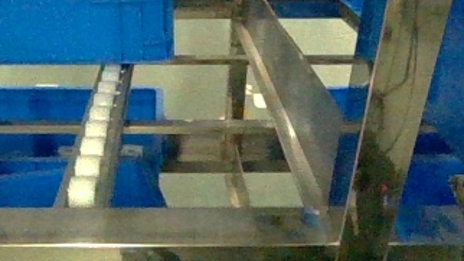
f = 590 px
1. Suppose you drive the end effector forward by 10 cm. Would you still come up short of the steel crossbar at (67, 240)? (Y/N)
Y
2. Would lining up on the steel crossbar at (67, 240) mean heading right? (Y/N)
N
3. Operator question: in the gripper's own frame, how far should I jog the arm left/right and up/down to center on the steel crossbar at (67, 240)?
9.4 cm to the left, 28.4 cm down
